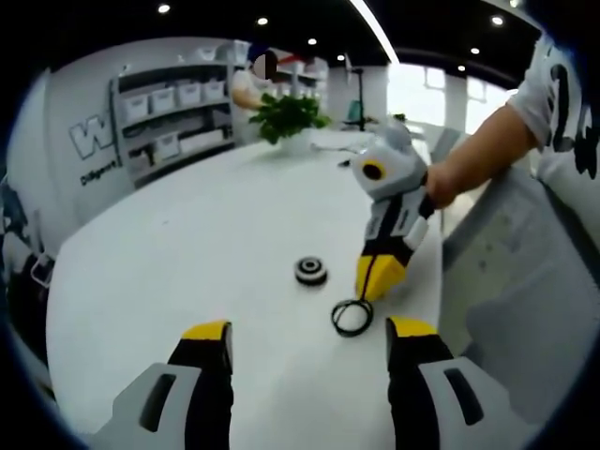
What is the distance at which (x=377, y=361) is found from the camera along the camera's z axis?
162 millimetres

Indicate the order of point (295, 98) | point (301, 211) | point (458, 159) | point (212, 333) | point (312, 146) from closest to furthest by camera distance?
point (212, 333)
point (458, 159)
point (301, 211)
point (295, 98)
point (312, 146)

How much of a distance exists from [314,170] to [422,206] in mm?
527

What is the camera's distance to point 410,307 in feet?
0.695

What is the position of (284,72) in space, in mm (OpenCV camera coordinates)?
(-391, -2697, 2606)

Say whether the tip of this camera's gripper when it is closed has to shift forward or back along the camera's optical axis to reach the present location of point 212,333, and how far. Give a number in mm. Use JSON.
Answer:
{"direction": "back", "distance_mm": 31}

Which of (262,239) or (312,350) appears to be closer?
(312,350)

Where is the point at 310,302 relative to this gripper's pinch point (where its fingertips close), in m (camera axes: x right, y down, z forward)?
(0.000, 0.028, 0.116)

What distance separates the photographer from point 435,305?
0.207m

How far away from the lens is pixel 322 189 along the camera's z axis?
516 millimetres

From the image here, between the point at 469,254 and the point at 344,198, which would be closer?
the point at 469,254

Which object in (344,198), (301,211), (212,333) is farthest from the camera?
(344,198)

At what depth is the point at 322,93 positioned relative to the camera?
3.739 m

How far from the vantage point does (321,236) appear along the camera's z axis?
343 millimetres

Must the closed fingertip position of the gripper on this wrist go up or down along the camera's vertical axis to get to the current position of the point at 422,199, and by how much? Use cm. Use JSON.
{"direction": "up", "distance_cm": 9.2}

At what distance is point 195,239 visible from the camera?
0.350 m

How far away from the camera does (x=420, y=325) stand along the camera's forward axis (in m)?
0.087

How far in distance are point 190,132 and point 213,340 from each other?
2940 millimetres

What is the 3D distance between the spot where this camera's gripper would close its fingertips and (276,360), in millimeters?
96

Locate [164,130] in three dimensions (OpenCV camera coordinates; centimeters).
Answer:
(-180.7, -126.9, 181.2)

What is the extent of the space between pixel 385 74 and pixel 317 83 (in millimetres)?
1930

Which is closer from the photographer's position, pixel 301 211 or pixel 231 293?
pixel 231 293

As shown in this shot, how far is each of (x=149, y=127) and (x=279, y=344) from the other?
2.737 m

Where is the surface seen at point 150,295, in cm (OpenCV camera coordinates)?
(-24.4, 10.0, 22.8)

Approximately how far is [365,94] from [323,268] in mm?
5484

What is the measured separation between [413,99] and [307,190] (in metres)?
5.153

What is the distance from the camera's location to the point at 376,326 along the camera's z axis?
0.197m
